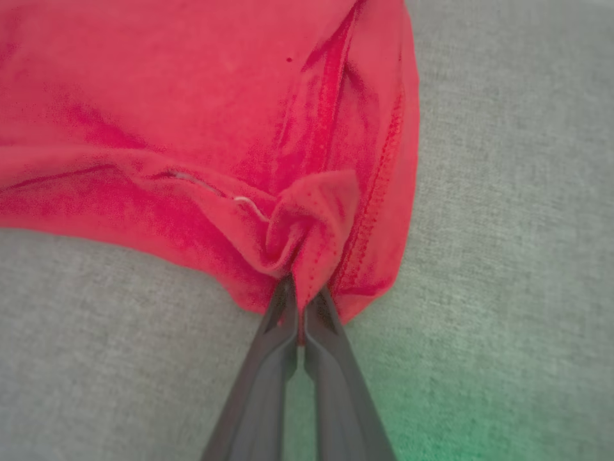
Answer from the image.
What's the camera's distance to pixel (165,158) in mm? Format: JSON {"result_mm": 111}
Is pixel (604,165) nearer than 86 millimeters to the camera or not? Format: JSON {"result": false}
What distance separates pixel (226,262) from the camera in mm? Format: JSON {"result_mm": 99}
